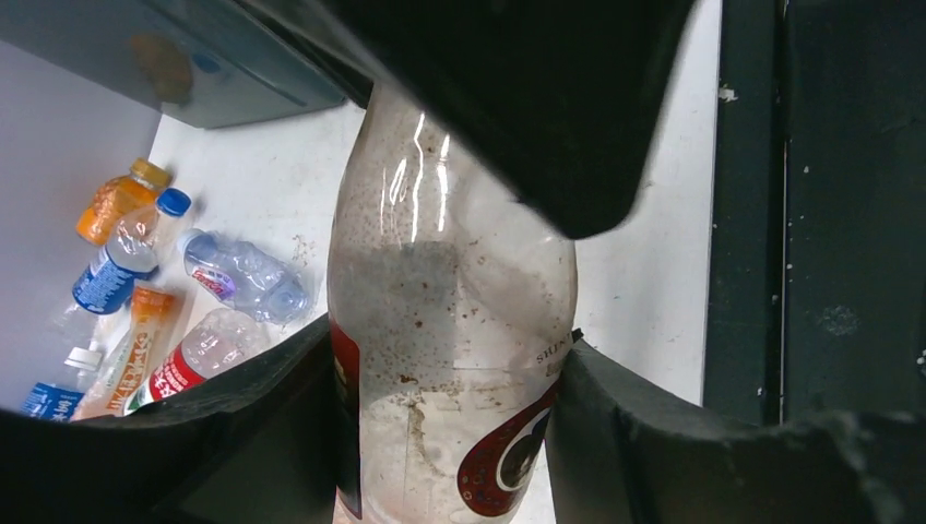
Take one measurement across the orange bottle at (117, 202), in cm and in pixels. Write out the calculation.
Actual size ≈ 11.9 cm
Opposite edges: (79, 234), (159, 168)
Size in the image = √((159 - 79)² + (234 - 168)²) = 104 px
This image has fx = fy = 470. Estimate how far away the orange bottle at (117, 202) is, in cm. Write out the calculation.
Depth = focal length × actual size / size in the image = 470 × 11.9 / 104 = 53.8 cm
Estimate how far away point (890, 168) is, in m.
0.246
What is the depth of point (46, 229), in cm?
55.6
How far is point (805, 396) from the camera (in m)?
0.240
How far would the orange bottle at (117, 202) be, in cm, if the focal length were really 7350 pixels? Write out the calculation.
Depth = focal length × actual size / size in the image = 7350 × 11.9 / 104 = 841.0 cm
